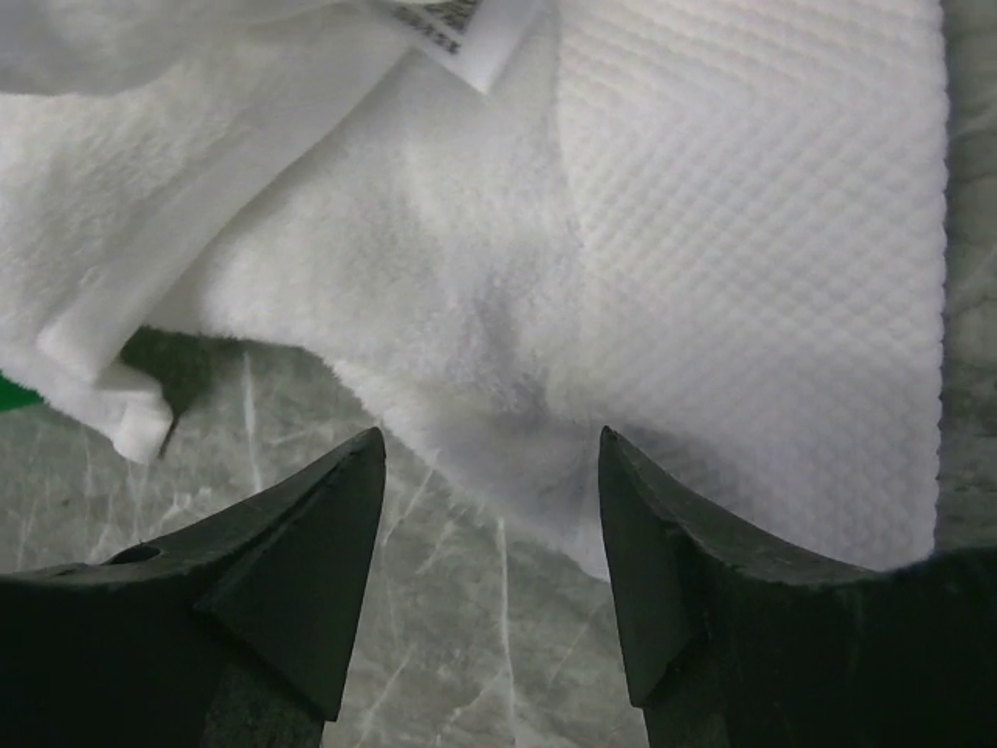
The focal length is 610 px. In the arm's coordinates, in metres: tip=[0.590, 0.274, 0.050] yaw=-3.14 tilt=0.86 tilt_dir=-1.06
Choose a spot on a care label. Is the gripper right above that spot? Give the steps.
Care label: at (472, 38)
Going straight down, the gripper lands at: (526, 431)
Error right in the image ≈ -0.012 m
Error up in the image ≈ 0.100 m
Image right, in the arm's axes = (cos(yaw), sin(yaw)) = (cos(-3.14), sin(-3.14)) = (-1.000, -0.002)
Image up, in the arm's axes = (-sin(yaw), cos(yaw)) = (0.002, -1.000)
Move = error right · image right + error up · image up = -0.012 · (-1.000, -0.002) + 0.100 · (0.002, -1.000) = (0.012, -0.100) m
Target = tip + move = (0.590, 0.274) + (0.012, -0.100) = (0.602, 0.174) m
Distance to move = √(0.012² + (-0.100)²) = 0.101 m
Lined up (within 0.02 m)? 0.101 ≥ 0.02, so no
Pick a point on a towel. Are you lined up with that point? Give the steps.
Towel: at (673, 240)
Going straight down, the gripper lands at: (526, 431)
Error right in the image ≈ 0.038 m
Error up in the image ≈ 0.049 m
Image right, in the arm's axes = (cos(yaw), sin(yaw)) = (cos(-3.14), sin(-3.14)) = (-1.000, -0.002)
Image up, in the arm's axes = (-sin(yaw), cos(yaw)) = (0.002, -1.000)
Move = error right · image right + error up · image up = 0.038 · (-1.000, -0.002) + 0.049 · (0.002, -1.000) = (-0.038, -0.049) m
Target = tip + move = (0.590, 0.274) + (-0.038, -0.049) = (0.552, 0.225) m
Distance to move = √((-0.038)² + (-0.049)²) = 0.062 m
Lined up (within 0.02 m)? 0.062 ≥ 0.02, so no
